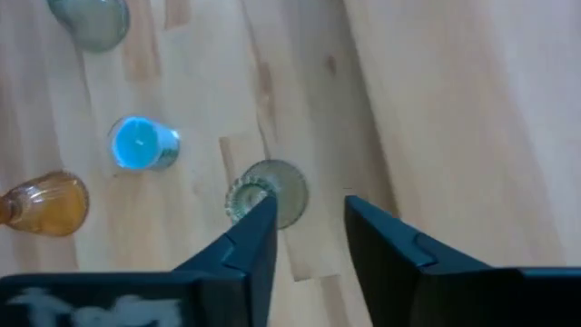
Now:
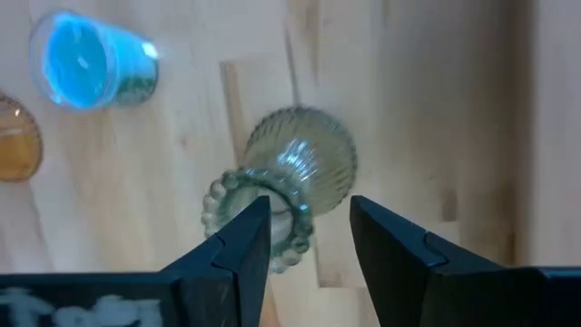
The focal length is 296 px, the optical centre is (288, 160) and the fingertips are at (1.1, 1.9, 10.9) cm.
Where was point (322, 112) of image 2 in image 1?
[284, 161]
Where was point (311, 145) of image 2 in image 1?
[281, 177]
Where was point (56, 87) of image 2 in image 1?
[121, 158]
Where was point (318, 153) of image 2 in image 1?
[285, 182]
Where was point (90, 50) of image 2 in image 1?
[144, 135]
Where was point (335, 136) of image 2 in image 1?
[293, 173]
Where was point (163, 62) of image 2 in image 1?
[183, 140]
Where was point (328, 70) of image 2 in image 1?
[284, 137]
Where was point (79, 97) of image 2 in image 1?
[136, 162]
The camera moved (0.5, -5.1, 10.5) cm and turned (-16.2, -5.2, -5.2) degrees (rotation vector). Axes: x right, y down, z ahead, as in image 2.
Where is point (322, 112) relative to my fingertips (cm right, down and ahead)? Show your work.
Same point in image 1: (284, 161)
Lens distortion: small
Without the rotation = (284, 161) rotated by (16.2, 5.2, 5.2) degrees = (315, 76)
Parallax in y = 76 - 112 = -36 px
Pixels from centre = 76 - 160 = -84 px
Depth = (focal length · move down - pixels from centre · move ahead) / parallax = (296 · (-5.1) - (-84) · 10.5) / (-36) = (-1509.6 - (-882)) / (-36) = -627.6 / (-36) = 17.4 cm
Right of the camera = (x - centre x) · depth / focal length = (322 - 288) · 17.4 / 296 = 2.0 cm
Down from the camera = (y - centre y) · depth / focal length = (112 - 160) · 17.4 / 296 = -2.8 cm
From the fingertips = (right, down, depth) - fingertips = (2.0, -2.8, 17.4) - (1.1, 1.9, 10.9) = (0.9, -4.7, 6.5) cm
Would the fingertips close on that exact spot? no
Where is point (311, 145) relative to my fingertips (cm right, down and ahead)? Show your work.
Same point in image 1: (281, 177)
Lens distortion: small
Without the rotation = (281, 177) rotated by (16.2, 5.2, 5.2) degrees = (311, 93)
Parallax in y = 93 - 145 = -52 px
Pixels from centre = 93 - 160 = -67 px
Depth = (focal length · move down - pixels from centre · move ahead) / parallax = (296 · (-5.1) - (-67) · 10.5) / (-52) = (-1509.6 - (-703.5)) / (-52) = -806.1 / (-52) = 15.5 cm
Right of the camera = (x - centre x) · depth / focal length = (311 - 288) · 15.5 / 296 = 1.2 cm
Down from the camera = (y - centre y) · depth / focal length = (145 - 160) · 15.5 / 296 = -0.8 cm
From the fingertips = (right, down, depth) - fingertips = (1.2, -0.8, 15.5) - (1.1, 1.9, 10.9) = (0.1, -2.7, 4.6) cm
Would the fingertips close on that exact spot? no
